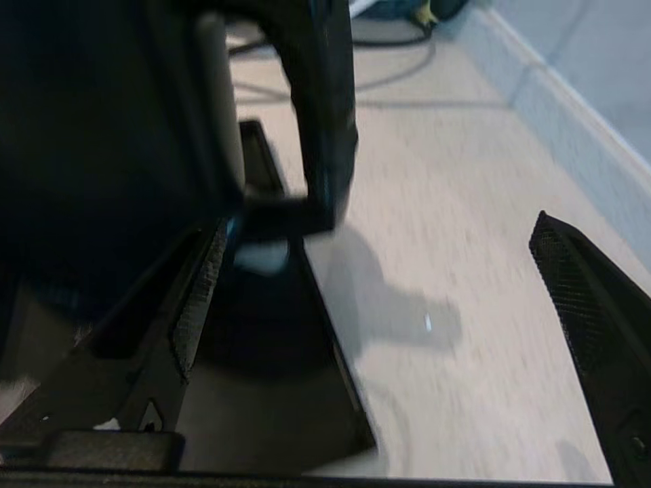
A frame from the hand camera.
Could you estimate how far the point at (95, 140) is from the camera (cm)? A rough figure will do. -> 16
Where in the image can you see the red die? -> No red die in this image
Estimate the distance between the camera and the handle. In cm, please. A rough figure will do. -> 15
